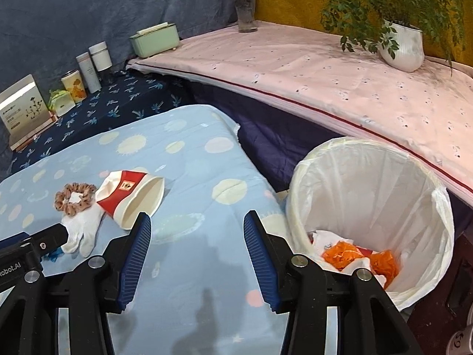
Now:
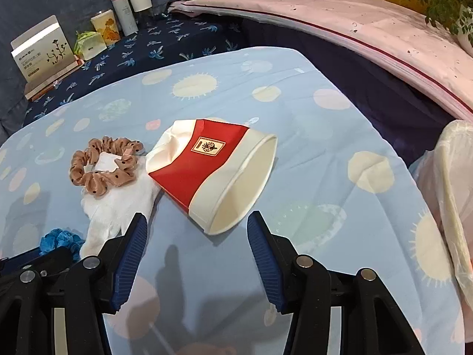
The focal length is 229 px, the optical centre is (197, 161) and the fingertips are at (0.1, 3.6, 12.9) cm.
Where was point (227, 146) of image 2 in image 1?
[134, 185]
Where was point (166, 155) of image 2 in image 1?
[105, 192]
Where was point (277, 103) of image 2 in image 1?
[180, 153]
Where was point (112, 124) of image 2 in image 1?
[79, 173]
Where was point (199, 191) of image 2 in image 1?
[116, 209]
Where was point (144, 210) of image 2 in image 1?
[94, 222]
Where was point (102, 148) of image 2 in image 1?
[72, 189]
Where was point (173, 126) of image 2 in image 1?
[110, 175]
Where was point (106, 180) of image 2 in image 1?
[75, 207]
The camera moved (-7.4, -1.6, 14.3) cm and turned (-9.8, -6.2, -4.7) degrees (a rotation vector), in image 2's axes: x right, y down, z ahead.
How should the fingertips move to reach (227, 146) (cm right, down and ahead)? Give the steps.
Same point in image 1: (134, 185)
Lens distortion: small
Corrected for the turn = (134, 185) rotated by (9.8, 6.2, 4.7) degrees = (160, 142)
Disparity in x = 160 - 227 = -67 px
Pixels from centre = 160 - 197 = -37 px
Depth = (focal length * move right - pixels from centre * move ahead) / disparity = (229 * (-7.4) - (-37) * 14.3) / (-67) = (-1694.6 - (-529.1)) / (-67) = -1165.5 / (-67) = 17.4 cm
Right of the camera = (x - centre x) * depth / focal length = (227 - 197) * 17.4 / 229 = 2.3 cm
Down from the camera = (y - centre y) * depth / focal length = (146 - 161) * 17.4 / 229 = -1.1 cm
From the fingertips = (right, down, depth) - fingertips = (2.3, -1.1, 17.4) - (0.1, 3.6, 12.9) = (2.2, -4.7, 4.5) cm
Would closing now pinch that exact spot? no
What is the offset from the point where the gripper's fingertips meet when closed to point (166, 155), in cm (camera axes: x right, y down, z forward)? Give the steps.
Same point in image 1: (105, 192)
Lens distortion: too large to triangulate
Depth ~ 18.3 cm
Right of the camera = (x - centre x) * depth / focal length = (166 - 197) * 18.3 / 229 = -2.5 cm
Down from the camera = (y - centre y) * depth / focal length = (155 - 161) * 18.3 / 229 = -0.5 cm
From the fingertips = (right, down, depth) - fingertips = (-2.5, -0.5, 18.3) - (0.1, 3.6, 12.9) = (-2.6, -4.1, 5.4) cm
Would closing now pinch that exact spot? no
